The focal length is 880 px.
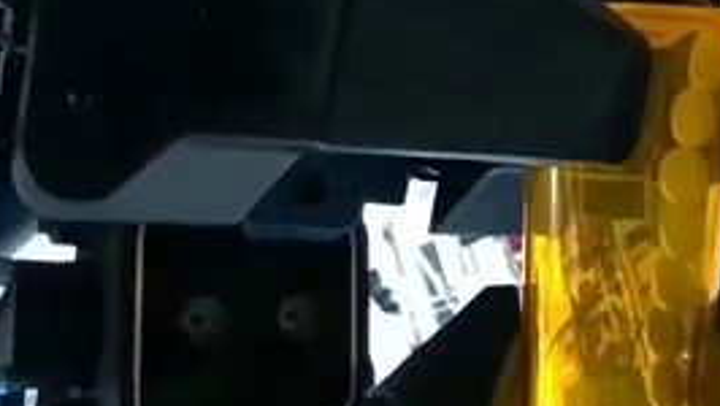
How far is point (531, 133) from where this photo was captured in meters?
0.09

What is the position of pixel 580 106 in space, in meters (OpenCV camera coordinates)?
(0.024, -0.011, 0.094)

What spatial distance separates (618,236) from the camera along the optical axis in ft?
0.31

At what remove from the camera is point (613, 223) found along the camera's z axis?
0.10m

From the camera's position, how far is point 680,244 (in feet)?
0.30

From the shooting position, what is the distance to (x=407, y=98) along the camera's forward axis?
9.8 cm

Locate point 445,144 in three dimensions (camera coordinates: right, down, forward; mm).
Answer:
(10, -7, 98)

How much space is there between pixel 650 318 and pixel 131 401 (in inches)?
3.68

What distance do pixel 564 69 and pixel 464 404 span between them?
0.04 metres

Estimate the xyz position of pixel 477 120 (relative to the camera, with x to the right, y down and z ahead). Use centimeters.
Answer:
(1.3, -0.9, 9.6)

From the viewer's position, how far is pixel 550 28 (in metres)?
0.09

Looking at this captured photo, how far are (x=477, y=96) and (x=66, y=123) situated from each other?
0.158 feet

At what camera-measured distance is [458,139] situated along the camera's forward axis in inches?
3.82

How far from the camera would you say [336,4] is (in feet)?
0.33

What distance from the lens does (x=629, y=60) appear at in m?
0.09
